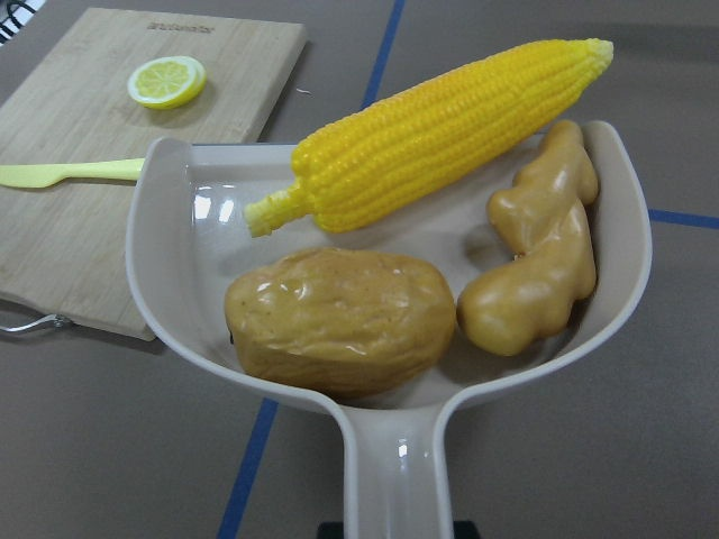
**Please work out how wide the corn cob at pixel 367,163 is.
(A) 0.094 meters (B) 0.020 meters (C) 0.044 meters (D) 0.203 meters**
C

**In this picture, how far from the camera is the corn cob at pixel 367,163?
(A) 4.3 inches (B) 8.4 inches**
B

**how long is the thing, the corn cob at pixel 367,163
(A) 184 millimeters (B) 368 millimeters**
A

